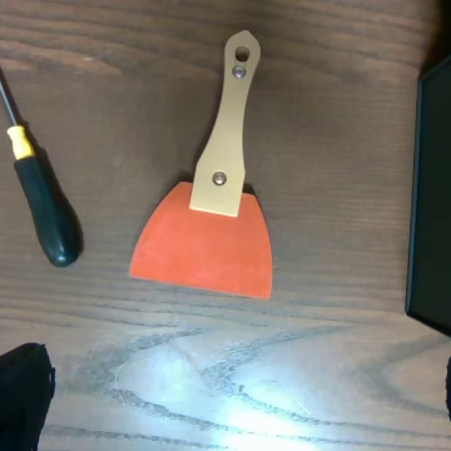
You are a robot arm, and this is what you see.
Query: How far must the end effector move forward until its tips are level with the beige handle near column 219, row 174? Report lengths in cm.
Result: Approximately 19.5 centimetres.
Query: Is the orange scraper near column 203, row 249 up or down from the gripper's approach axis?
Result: For pointing at the orange scraper near column 203, row 249, the required vertical shift in the gripper's own frame is down.
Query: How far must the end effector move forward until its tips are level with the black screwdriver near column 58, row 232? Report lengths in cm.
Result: Approximately 16.5 centimetres.
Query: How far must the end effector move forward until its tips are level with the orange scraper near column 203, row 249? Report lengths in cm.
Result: Approximately 17.2 centimetres.
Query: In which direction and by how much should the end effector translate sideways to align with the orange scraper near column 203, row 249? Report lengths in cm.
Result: My estimate is 3.3 centimetres left.
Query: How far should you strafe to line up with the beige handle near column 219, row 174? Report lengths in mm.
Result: Estimate: 22 millimetres left.
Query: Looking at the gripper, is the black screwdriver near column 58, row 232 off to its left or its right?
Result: Left for the black screwdriver near column 58, row 232.
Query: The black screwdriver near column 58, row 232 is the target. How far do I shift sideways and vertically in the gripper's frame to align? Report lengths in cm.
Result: It's 12.7 centimetres left and 4.8 centimetres down in the gripper's frame.
